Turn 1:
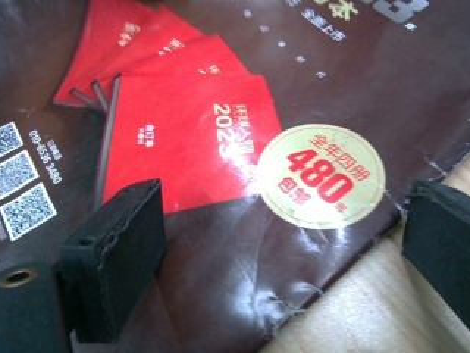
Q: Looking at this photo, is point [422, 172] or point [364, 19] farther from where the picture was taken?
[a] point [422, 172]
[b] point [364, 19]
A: [b] point [364, 19]
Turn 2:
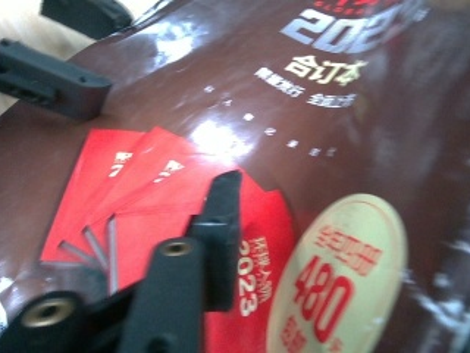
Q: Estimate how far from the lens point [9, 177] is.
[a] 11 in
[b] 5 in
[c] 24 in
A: [b] 5 in
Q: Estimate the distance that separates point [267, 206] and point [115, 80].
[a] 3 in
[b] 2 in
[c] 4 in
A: [c] 4 in
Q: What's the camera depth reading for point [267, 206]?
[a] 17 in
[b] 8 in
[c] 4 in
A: [c] 4 in
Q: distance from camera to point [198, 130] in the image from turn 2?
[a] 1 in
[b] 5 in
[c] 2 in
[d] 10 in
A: [b] 5 in
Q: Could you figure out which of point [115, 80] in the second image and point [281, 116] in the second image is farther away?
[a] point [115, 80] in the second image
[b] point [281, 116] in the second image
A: [a] point [115, 80] in the second image
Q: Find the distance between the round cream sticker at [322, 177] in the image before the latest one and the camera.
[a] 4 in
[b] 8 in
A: [a] 4 in
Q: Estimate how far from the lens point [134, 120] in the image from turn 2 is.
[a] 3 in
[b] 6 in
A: [b] 6 in
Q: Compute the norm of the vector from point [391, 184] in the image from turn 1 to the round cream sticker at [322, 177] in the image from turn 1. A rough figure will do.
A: 1 in
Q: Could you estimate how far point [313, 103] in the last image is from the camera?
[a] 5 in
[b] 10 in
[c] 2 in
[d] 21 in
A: [a] 5 in
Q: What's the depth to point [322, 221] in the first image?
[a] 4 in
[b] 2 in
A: [a] 4 in
